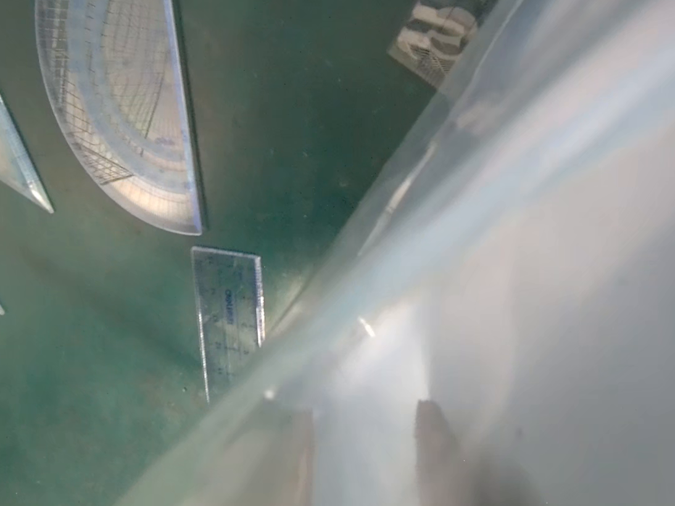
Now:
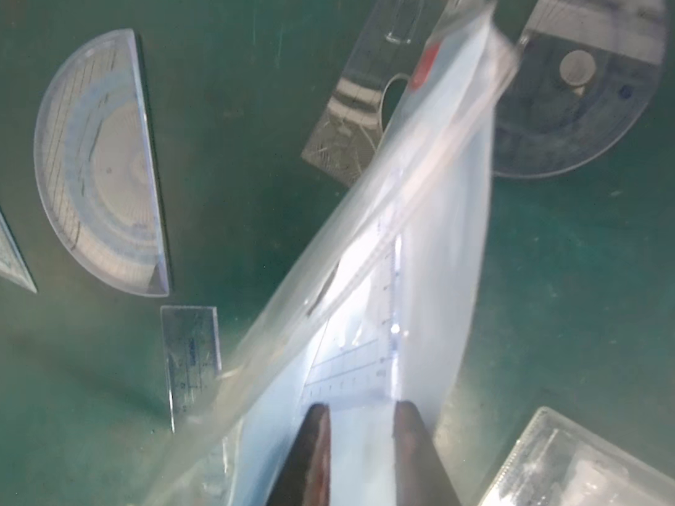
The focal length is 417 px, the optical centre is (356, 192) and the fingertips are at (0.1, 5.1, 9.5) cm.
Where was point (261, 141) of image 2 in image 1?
[330, 26]
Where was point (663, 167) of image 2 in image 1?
out of view
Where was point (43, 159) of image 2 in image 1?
[46, 43]
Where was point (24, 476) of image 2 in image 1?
[56, 407]
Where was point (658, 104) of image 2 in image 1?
out of view
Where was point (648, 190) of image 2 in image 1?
out of view
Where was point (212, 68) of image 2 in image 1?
out of view
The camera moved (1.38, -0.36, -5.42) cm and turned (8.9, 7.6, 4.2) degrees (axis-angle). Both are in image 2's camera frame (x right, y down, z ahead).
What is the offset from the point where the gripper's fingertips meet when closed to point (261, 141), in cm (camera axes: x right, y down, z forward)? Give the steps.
Same point in image 1: (330, 26)
Lens distortion: small, but non-square pixels can throw off triangulation
Estimated depth ≈ 17.0 cm
Right of the camera = (x - centre x) · depth / focal length = (261 - 356) · 17.0 / 417 = -3.9 cm
Down from the camera = (y - centre y) · depth / focal length = (141 - 192) · 17.0 / 417 = -2.1 cm
Offset = (right, down, depth) - fingertips = (-3.9, -2.1, 17.0) - (0.1, 5.1, 9.5) = (-4.0, -7.2, 7.5) cm
Between the fingers? no
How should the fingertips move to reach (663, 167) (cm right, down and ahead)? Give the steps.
Same point in image 1: out of view, so can't triangulate
Estimated depth ≈ 14.8 cm
Right of the camera = (x - centre x) · depth / focal length = (663 - 356) · 14.8 / 417 = 10.9 cm
Down from the camera = (y - centre y) · depth / focal length = (167 - 192) · 14.8 / 417 = -0.9 cm
Offset = (right, down, depth) - fingertips = (10.9, -0.9, 14.8) - (0.1, 5.1, 9.5) = (10.8, -6.0, 5.3) cm
Between the fingers? no
